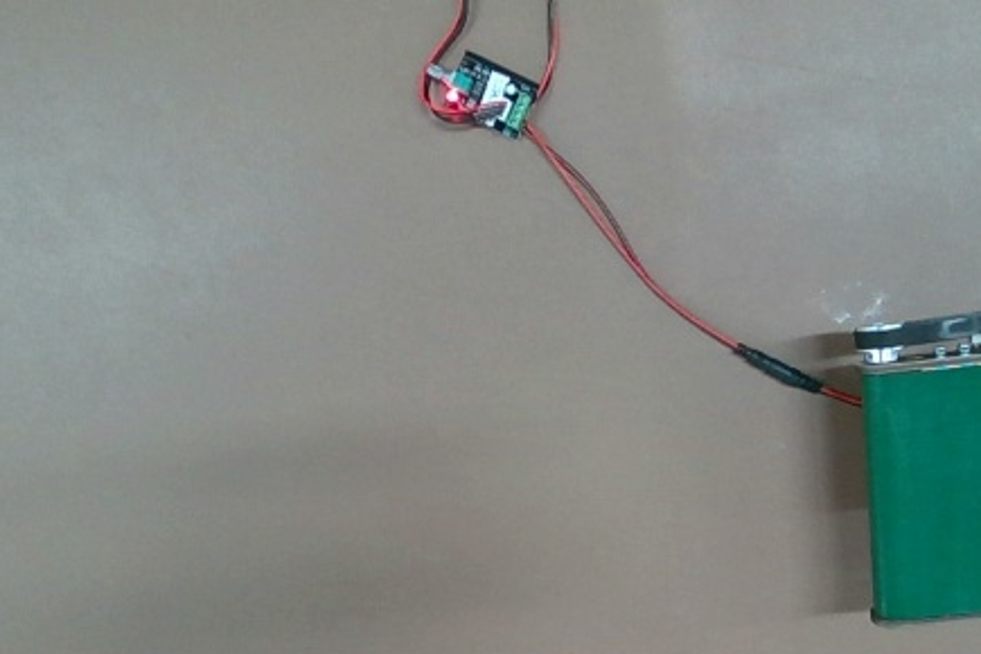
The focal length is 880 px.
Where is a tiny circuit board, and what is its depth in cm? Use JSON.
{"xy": [506, 95], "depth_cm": 52.4}
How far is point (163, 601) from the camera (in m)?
0.608
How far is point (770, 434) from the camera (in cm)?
56.9
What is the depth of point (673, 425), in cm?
57.1
